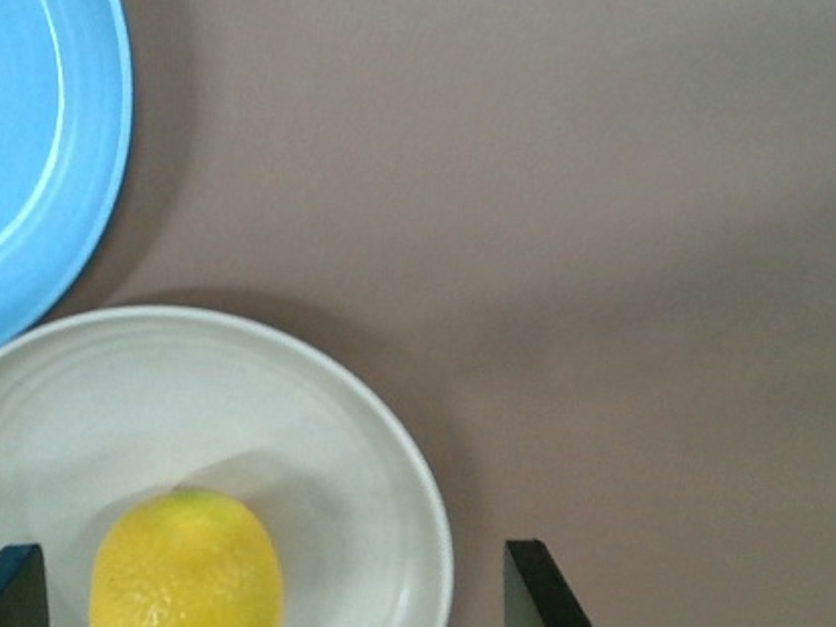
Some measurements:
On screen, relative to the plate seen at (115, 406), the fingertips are lower.
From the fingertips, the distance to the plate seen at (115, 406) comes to 12.1cm.
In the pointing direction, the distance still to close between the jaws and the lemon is 7.1cm.
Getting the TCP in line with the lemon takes 3.2cm left and 4.6cm down.
